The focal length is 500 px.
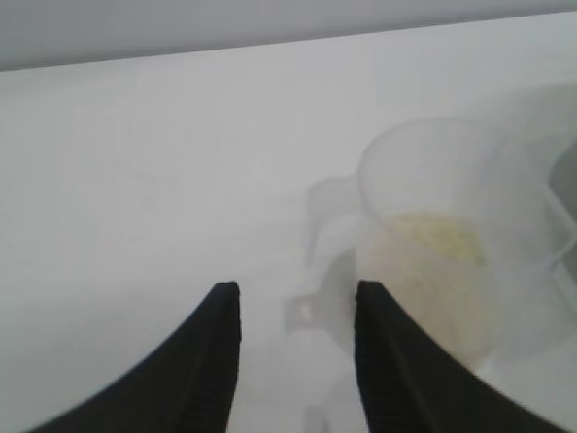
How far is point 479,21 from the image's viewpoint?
0.428 m

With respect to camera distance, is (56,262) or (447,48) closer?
(56,262)

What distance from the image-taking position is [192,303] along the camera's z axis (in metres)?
0.223

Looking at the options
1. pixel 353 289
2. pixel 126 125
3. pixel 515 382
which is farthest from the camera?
pixel 126 125

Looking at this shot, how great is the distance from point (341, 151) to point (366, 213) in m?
0.053

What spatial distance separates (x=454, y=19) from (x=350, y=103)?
17.0cm

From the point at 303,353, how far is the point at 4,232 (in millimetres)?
161

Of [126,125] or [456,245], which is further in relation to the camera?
[126,125]

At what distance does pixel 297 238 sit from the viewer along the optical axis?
0.822 ft

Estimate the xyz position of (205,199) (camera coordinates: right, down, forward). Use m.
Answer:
(-0.044, -0.009, 0.269)

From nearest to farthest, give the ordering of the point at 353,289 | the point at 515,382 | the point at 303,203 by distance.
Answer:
the point at 515,382
the point at 353,289
the point at 303,203

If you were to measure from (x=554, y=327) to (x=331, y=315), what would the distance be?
9.5 centimetres

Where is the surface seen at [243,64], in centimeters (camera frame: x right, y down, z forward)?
(-3.3, -11.3, 37.0)

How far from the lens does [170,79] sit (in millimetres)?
354

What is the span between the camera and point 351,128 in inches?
12.40

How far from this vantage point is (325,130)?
1.030 ft

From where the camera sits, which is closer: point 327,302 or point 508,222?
point 327,302

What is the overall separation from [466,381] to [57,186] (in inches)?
9.91

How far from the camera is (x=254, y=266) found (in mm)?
238

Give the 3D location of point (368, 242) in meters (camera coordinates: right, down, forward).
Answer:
(0.040, 0.013, 0.249)

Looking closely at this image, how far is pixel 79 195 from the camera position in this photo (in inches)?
10.65

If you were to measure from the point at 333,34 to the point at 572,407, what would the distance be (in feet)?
1.059

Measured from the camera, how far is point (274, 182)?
280 millimetres
